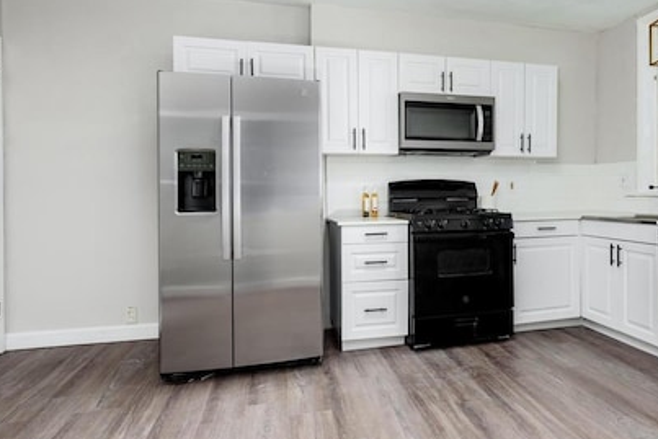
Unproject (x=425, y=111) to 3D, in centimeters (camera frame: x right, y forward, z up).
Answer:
(77, 366, 85)

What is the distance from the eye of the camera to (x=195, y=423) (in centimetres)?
256

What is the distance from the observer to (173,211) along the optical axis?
304 centimetres

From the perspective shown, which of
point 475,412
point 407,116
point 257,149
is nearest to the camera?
point 475,412

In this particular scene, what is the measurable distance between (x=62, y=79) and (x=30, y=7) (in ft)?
1.81

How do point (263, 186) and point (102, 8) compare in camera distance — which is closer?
point (263, 186)

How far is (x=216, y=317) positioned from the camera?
10.2ft

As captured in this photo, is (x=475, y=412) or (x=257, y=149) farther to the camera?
(x=257, y=149)

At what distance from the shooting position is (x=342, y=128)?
364cm

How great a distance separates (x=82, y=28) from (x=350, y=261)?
2651 millimetres

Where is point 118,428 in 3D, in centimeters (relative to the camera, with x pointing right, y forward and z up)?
(-99, 257, -100)

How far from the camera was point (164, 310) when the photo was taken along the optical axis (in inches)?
121

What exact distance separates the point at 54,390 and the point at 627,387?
329cm

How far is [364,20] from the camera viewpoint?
3887mm

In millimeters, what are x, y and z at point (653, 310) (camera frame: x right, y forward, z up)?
(2167, 2964, -612)

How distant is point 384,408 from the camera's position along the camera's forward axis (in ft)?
8.42

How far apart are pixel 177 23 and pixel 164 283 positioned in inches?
82.0

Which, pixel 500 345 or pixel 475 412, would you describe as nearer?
pixel 475 412

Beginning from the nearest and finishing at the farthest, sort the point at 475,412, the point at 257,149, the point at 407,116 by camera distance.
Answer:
the point at 475,412 < the point at 257,149 < the point at 407,116

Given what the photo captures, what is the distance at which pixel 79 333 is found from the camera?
3915mm

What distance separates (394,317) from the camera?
3460 millimetres

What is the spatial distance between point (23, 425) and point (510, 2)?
4.12 meters

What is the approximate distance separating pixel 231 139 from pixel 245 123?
0.14 m
